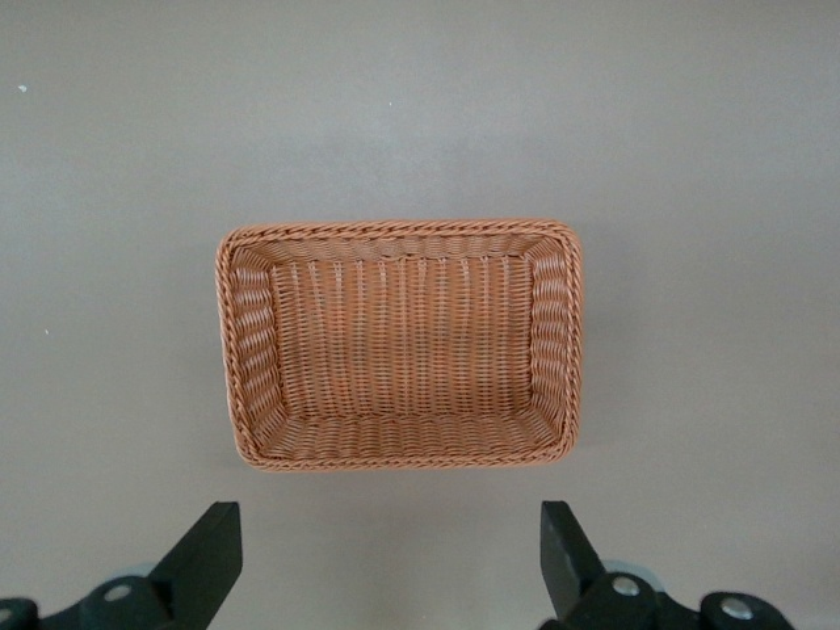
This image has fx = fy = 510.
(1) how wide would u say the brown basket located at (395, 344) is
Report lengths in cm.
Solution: 23.9 centimetres.
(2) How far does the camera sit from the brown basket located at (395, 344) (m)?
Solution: 0.542 metres.
